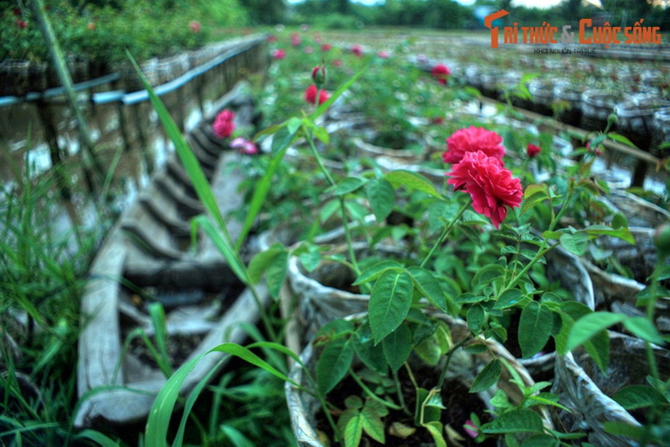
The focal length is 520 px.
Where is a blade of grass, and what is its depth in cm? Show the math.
Location: (185, 155)
Endpoints: (127, 51), (231, 245)
Apparent size = sqrt((231 - 127)^2 + (245 - 51)^2) = 220 px
True size: about 30.8 cm
Distance from the camera = focal length * true size / apparent size = 520 * 30.8 / 220 = 72.8 cm
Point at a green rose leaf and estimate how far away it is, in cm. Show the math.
Location: (389, 302)
Endpoints: (375, 343), (401, 271)
Apparent size = sqrt((401 - 375)^2 + (343 - 271)^2) = 77 px
True size: about 7.2 cm
Distance from the camera = focal length * true size / apparent size = 520 * 7.2 / 77 = 48.6 cm
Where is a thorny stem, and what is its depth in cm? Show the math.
Location: (340, 199)
Endpoints: (317, 91), (359, 274)
Apparent size = sqrt((359 - 317)^2 + (274 - 91)^2) = 188 px
True size: about 24.0 cm
Distance from the camera = focal length * true size / apparent size = 520 * 24.0 / 188 = 66.4 cm
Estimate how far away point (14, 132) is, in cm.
90.8
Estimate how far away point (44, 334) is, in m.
0.885
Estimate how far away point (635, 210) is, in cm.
75.4
